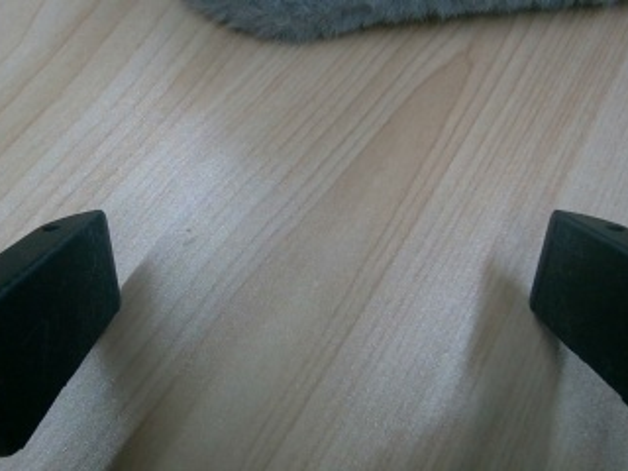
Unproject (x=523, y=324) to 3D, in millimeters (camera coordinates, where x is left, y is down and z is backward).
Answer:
(-46, 20, -96)

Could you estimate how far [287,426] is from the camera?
8.6cm

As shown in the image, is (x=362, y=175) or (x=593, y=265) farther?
(x=362, y=175)

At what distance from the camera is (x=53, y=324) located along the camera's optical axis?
6.4cm

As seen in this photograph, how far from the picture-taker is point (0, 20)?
0.407ft

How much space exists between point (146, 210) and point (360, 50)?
0.08 meters

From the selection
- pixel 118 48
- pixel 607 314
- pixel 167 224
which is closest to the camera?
pixel 607 314

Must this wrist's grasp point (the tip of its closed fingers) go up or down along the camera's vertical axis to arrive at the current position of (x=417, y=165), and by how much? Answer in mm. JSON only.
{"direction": "up", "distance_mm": 20}

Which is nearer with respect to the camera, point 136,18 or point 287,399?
point 287,399

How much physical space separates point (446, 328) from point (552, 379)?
0.02m

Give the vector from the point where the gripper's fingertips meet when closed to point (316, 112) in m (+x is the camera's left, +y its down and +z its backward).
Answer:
(0.005, -0.035, -0.003)

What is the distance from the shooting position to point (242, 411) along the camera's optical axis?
3.40 inches

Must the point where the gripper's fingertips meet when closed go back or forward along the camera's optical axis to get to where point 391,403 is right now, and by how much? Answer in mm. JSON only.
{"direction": "back", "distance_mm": 24}

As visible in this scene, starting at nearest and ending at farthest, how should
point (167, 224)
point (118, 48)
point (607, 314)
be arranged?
point (607, 314), point (167, 224), point (118, 48)

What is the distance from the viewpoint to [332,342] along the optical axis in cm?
9.2

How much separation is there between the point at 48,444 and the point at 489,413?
0.09 metres

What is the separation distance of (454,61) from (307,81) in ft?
0.14

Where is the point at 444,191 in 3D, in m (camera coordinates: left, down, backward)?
(-0.033, -0.011, -0.108)

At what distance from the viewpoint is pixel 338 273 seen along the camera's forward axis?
0.10 metres

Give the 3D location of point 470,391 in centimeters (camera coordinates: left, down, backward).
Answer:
(-3.3, 3.3, -9.0)

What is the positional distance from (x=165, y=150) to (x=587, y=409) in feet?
0.37

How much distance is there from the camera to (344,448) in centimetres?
8.5

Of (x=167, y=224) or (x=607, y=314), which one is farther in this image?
(x=167, y=224)

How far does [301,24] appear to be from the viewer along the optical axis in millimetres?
125

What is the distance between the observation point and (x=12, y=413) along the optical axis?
0.181 ft

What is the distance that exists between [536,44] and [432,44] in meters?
0.03

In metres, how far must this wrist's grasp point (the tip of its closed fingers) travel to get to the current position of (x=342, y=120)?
0.03
